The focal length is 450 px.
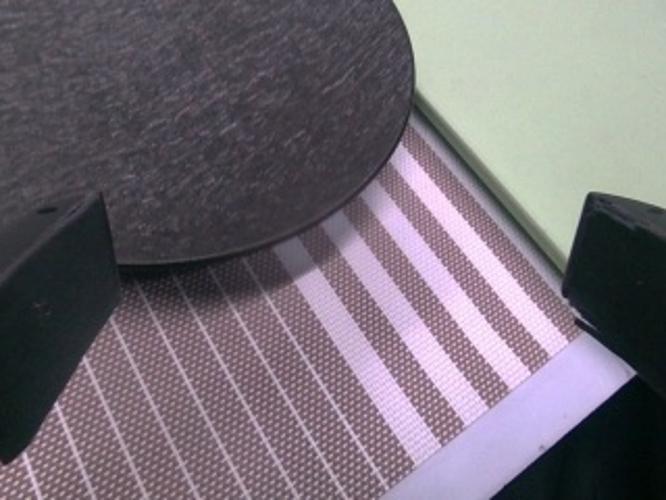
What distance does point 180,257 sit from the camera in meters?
0.140

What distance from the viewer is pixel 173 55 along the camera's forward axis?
7.56 inches

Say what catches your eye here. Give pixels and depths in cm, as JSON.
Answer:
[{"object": "green tray", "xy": [600, 103], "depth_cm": 23.5}, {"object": "striped placemat", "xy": [288, 365], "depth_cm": 15.5}, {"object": "dark plate", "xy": [152, 115], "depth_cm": 17.5}]

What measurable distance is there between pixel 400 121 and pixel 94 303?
139mm

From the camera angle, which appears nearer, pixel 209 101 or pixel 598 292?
pixel 598 292

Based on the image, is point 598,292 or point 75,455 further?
point 75,455

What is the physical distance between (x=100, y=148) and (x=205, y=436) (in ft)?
0.360

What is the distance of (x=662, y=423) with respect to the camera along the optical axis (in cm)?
18.0

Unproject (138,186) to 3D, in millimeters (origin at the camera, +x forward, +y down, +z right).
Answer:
(157, -23, -70)

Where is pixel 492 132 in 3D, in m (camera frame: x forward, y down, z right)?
(0.214, -0.055, 0.074)

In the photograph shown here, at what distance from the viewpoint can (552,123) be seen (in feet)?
0.733

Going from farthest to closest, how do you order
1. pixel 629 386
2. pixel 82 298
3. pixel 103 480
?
1. pixel 629 386
2. pixel 103 480
3. pixel 82 298

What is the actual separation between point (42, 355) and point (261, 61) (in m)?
0.166

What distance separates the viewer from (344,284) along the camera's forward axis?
0.172 meters

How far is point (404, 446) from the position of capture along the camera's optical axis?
150 millimetres

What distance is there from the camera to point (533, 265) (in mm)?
190

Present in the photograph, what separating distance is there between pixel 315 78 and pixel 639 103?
6.80 inches

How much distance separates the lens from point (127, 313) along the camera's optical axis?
0.504ft
